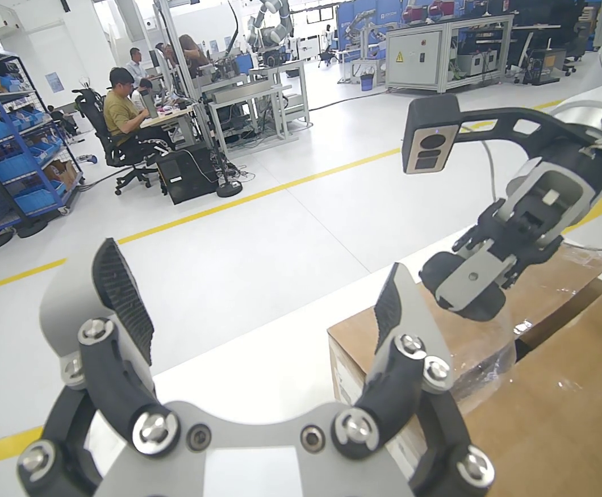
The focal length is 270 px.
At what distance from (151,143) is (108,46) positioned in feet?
13.330

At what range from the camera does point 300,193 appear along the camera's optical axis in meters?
2.300

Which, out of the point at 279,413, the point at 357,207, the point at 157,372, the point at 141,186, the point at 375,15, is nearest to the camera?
the point at 279,413

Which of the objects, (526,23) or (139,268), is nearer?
(139,268)

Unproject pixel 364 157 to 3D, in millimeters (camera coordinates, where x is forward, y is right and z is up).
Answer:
(2684, 605, 867)

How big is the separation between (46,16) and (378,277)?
24.740 ft

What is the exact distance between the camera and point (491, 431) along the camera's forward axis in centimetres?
22.3

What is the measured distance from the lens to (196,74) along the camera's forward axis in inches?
131.57

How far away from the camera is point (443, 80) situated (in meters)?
3.723

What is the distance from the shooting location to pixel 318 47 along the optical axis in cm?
621.8

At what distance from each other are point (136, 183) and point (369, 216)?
9.279 ft

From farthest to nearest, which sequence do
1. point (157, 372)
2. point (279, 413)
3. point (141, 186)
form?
point (141, 186) → point (157, 372) → point (279, 413)

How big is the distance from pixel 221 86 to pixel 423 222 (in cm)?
298.2

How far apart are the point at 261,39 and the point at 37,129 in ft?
9.951

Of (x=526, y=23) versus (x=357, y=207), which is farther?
(x=526, y=23)

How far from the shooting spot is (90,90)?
2.641 metres

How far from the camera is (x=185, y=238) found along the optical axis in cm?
198.2

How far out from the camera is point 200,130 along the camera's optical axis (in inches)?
122.85

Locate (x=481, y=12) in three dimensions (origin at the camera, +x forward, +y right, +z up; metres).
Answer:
(3.610, 2.402, 3.108)

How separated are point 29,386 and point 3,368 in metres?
0.281

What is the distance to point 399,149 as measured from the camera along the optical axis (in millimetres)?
2714

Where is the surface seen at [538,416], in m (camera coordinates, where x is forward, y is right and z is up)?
(0.226, 0.190, -0.134)
